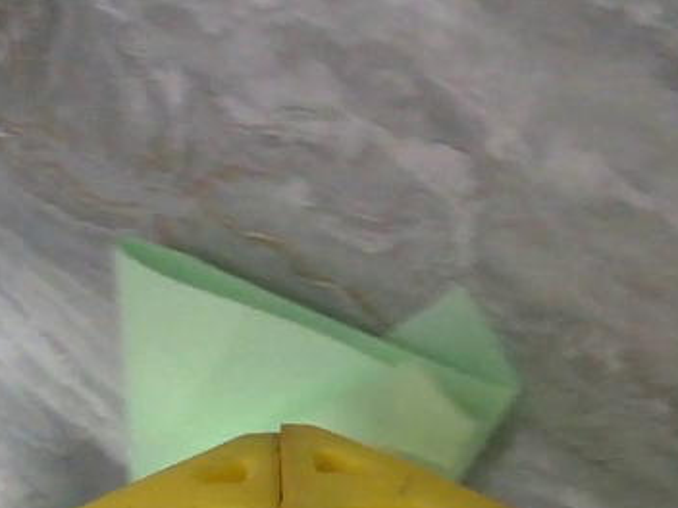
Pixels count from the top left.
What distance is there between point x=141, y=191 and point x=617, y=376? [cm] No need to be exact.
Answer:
10 cm
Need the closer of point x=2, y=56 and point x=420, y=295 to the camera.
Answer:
point x=420, y=295
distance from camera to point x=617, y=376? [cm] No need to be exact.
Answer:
9 cm
